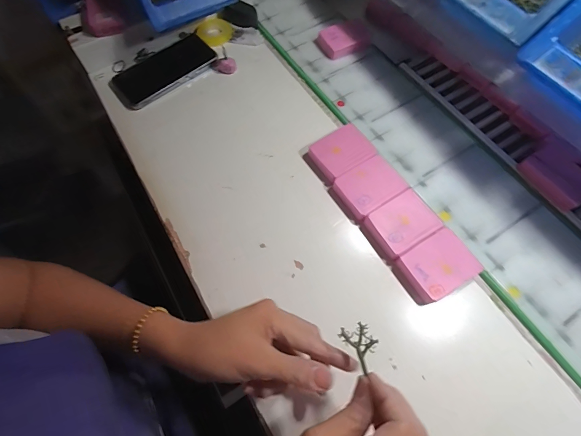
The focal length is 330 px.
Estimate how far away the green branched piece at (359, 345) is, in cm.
26.0
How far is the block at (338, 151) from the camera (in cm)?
40.6
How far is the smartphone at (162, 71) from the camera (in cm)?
48.8
